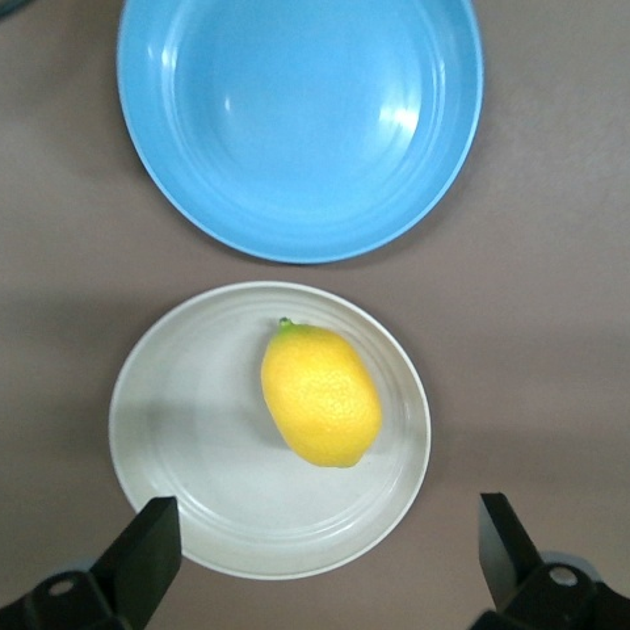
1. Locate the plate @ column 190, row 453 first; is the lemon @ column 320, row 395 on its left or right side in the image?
right
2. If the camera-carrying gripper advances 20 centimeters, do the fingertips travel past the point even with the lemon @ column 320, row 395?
yep
